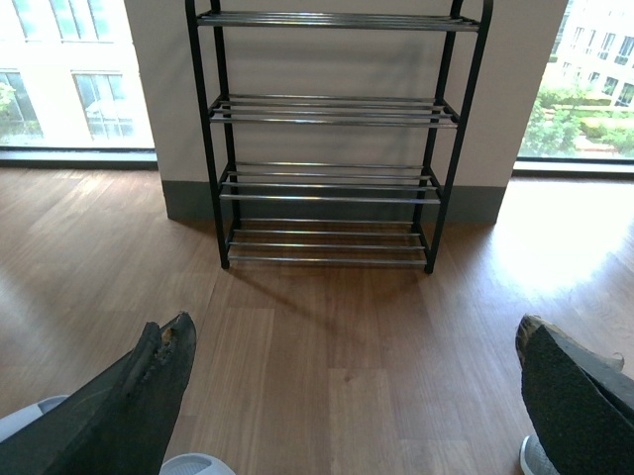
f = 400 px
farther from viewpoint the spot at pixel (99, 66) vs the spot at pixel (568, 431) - the spot at pixel (99, 66)
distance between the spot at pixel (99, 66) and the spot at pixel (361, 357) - 123.8 cm
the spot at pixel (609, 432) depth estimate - 7.0 cm
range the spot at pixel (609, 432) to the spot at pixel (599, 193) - 153.5 cm
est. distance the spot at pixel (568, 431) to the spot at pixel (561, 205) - 137.4 cm
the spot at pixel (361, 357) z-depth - 73.5 cm
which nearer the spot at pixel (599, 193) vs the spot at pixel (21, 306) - the spot at pixel (21, 306)
